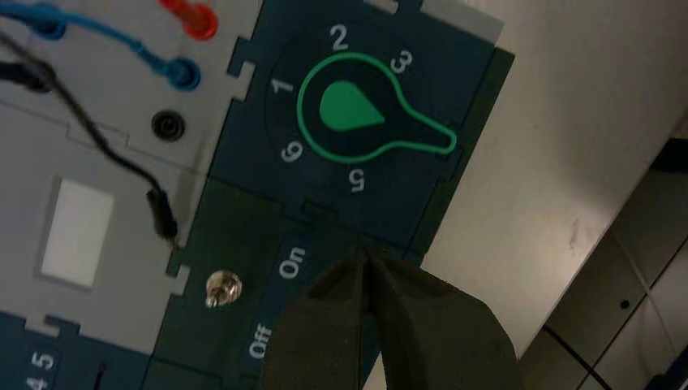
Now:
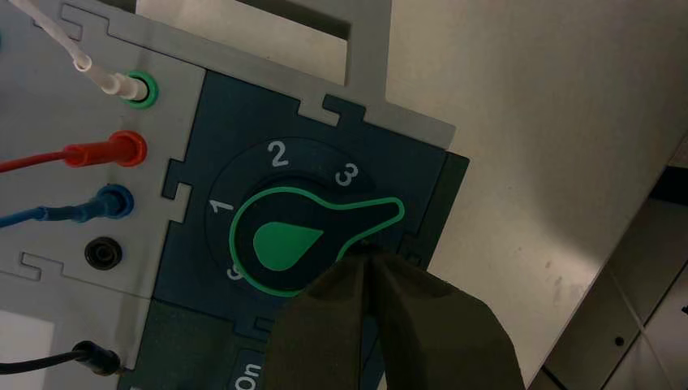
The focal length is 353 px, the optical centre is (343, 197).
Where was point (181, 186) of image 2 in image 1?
[246, 63]
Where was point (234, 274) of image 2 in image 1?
[288, 154]
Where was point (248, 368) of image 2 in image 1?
[293, 252]
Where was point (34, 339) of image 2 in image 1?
[93, 213]
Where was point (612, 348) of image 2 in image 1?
[617, 311]
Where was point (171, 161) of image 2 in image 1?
[239, 39]
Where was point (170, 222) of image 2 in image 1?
[232, 100]
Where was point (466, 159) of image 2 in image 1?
[512, 55]
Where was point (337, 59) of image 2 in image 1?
out of view
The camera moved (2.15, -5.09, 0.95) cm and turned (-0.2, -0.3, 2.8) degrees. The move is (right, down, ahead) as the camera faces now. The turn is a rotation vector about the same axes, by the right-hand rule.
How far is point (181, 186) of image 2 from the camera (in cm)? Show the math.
In image 1: (246, 63)
Lens distortion: small
Corrected for the turn = (246, 63) rotated by (0.2, 0.3, -2.8) degrees = (241, 67)
Shift in y = 67 - 186 = -119 px
Pixels from centre = 67 - 197 = -130 px
Depth = (focal length * move down - pixels from centre * move ahead) / shift = (353 * (-5.09) - (-130) * 0.95) / (-119) = (-1796.77 - (-123.5)) / (-119) = -1673.27 / (-119) = 14.1 cm
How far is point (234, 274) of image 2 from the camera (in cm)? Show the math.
In image 1: (288, 154)
Lens distortion: small
Corrected for the turn = (288, 154) rotated by (0.2, 0.3, -2.8) degrees = (288, 155)
Shift in y = 155 - 274 = -119 px
Pixels from centre = 155 - 197 = -42 px
Depth = (focal length * move down - pixels from centre * move ahead) / shift = (353 * (-5.09) - (-42) * 0.95) / (-119) = (-1796.77 - (-39.9)) / (-119) = -1756.87 / (-119) = 14.8 cm
